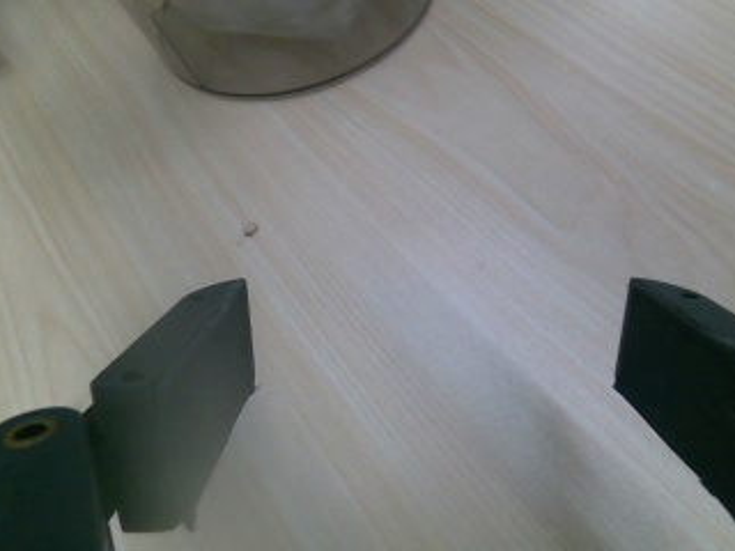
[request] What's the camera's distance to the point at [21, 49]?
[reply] 26.7 centimetres
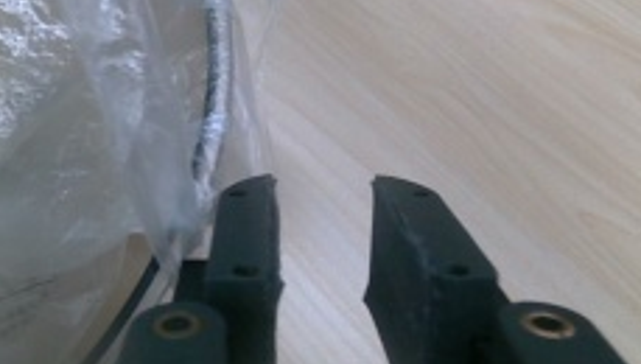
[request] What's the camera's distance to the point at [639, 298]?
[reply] 24.7 centimetres
